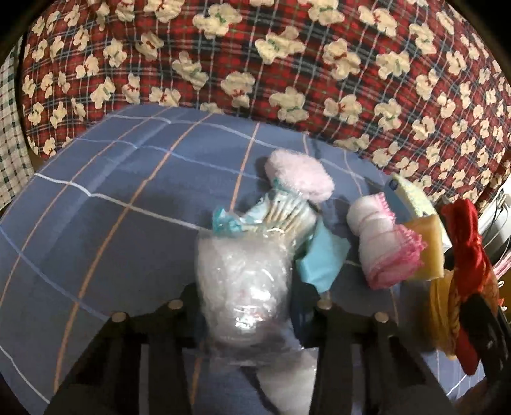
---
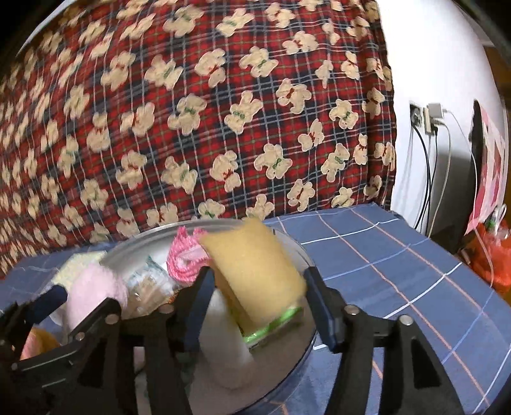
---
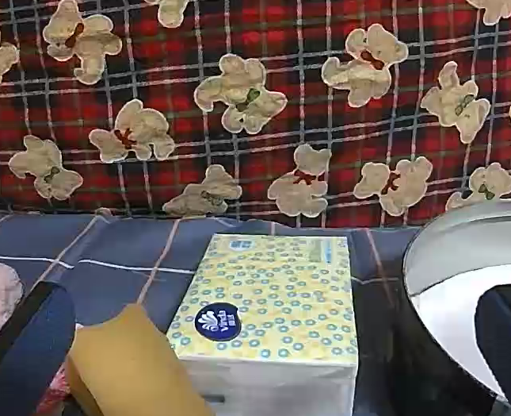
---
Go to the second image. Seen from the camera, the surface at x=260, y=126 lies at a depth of 345 mm.
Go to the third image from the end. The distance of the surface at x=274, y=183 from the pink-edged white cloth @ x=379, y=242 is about 113 mm.
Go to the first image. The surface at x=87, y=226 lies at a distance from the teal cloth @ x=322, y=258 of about 188 mm.
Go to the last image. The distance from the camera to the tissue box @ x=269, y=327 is 230 mm.
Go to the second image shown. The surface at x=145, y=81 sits 247 mm from the camera.
